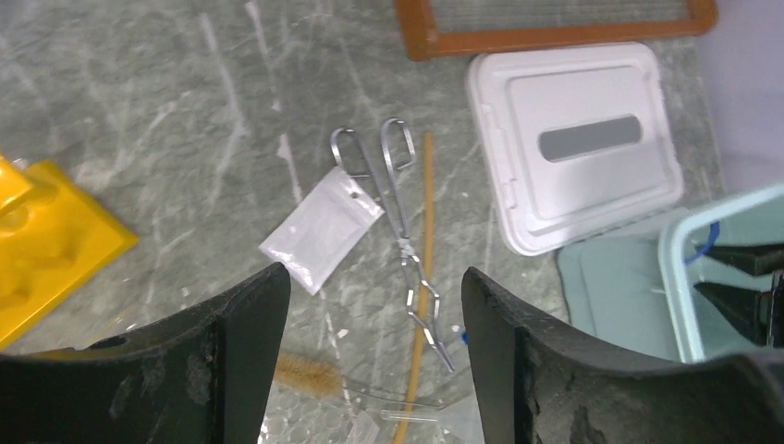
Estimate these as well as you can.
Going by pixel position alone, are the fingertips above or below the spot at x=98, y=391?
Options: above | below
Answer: above
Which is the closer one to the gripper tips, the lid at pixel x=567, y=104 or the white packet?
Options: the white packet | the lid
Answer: the white packet
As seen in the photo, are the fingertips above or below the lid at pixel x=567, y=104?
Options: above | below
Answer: below
